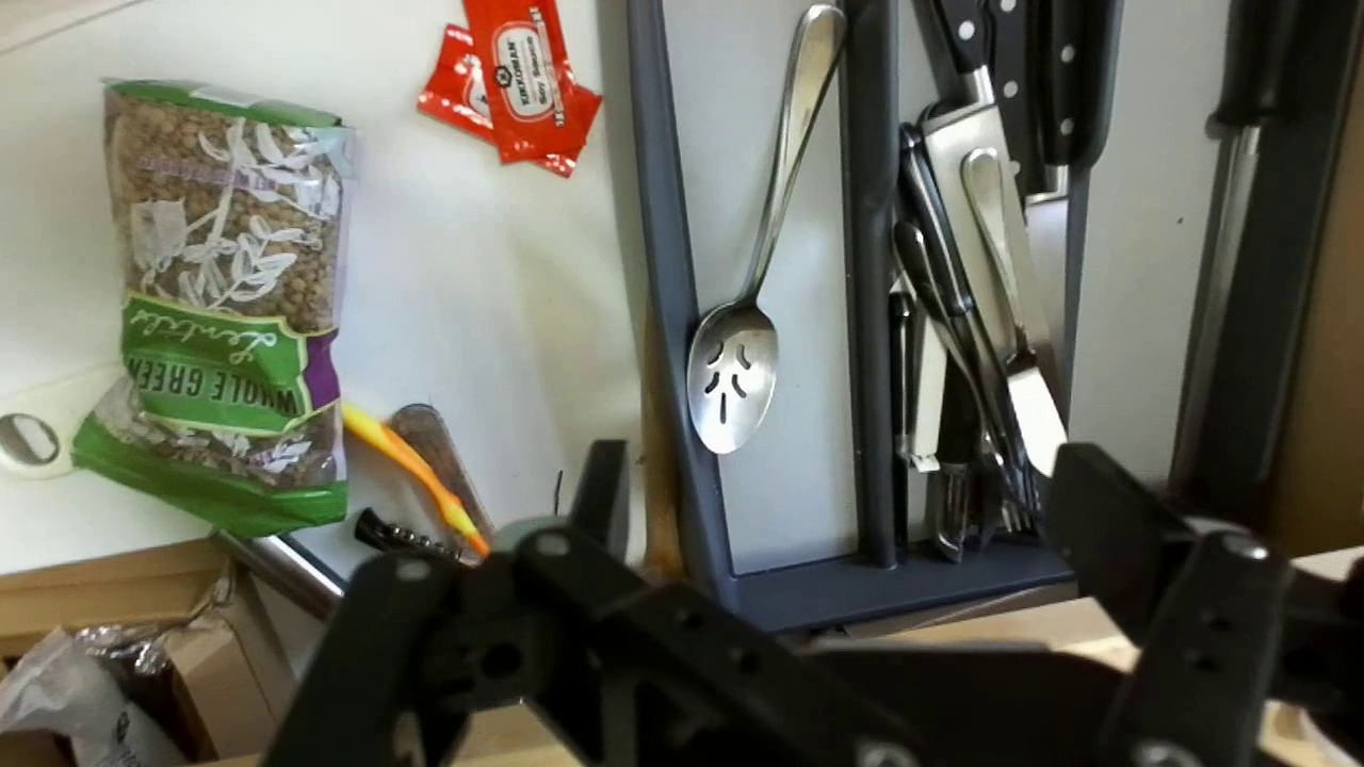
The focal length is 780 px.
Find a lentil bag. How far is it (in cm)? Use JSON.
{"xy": [230, 310], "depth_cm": 34.4}
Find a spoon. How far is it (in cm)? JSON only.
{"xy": [733, 374], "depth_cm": 41.8}
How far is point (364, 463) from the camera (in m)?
0.441
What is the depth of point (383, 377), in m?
0.425
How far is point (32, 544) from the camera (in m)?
0.438
